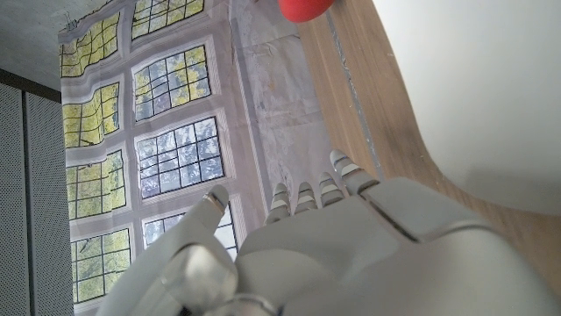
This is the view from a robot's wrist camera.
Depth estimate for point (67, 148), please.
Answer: approx. 0.66 meters
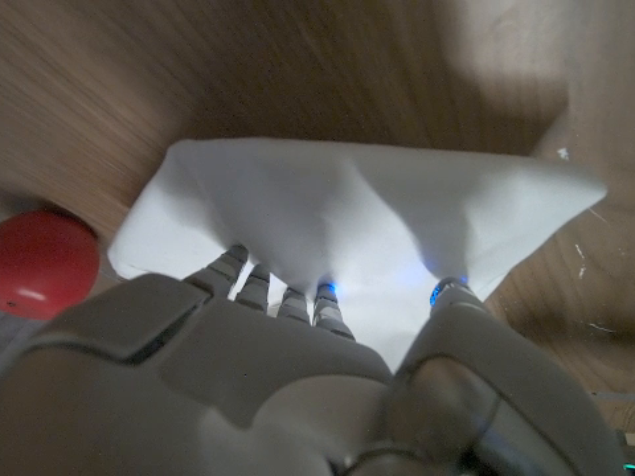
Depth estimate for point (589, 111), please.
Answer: approx. 0.10 meters
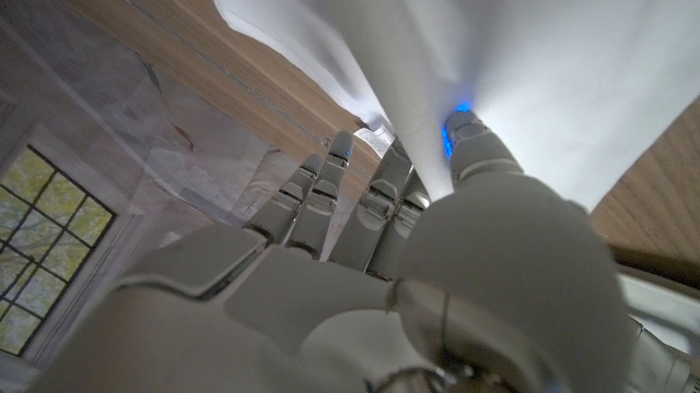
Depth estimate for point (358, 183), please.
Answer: approx. 0.47 meters
